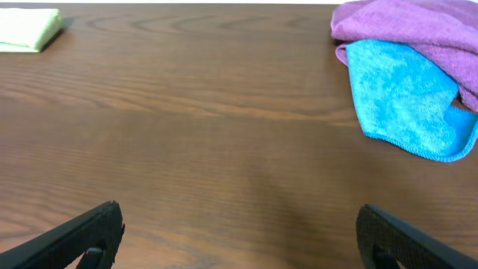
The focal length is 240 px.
L/R of the cloth at column 404, row 90 w.r.t. gripper: Right.
forward reach from the gripper tips to the cloth at column 404, row 90: 10 inches.
